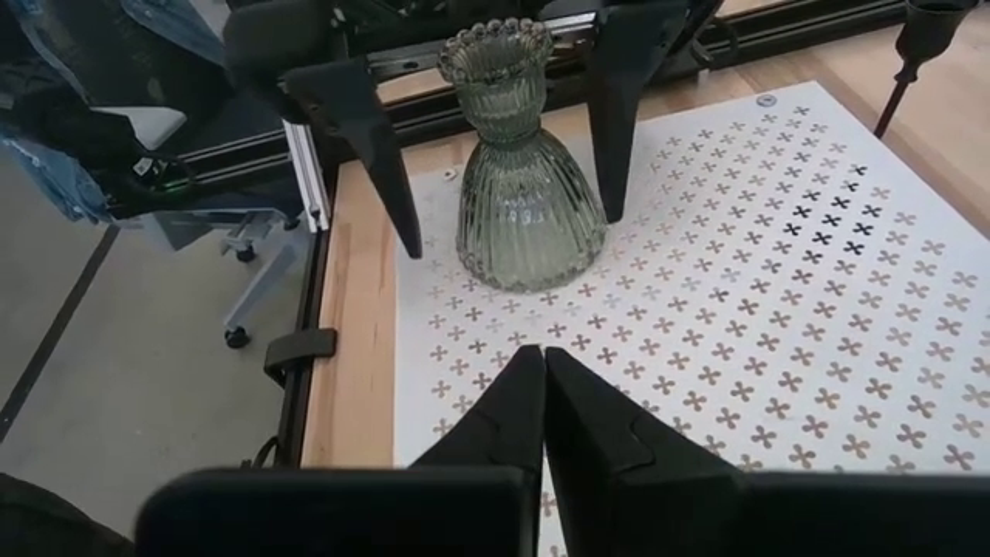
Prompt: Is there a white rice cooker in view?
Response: no

Prompt: Locate a grey-green bell-shaped holder with one point.
Response: (526, 170)

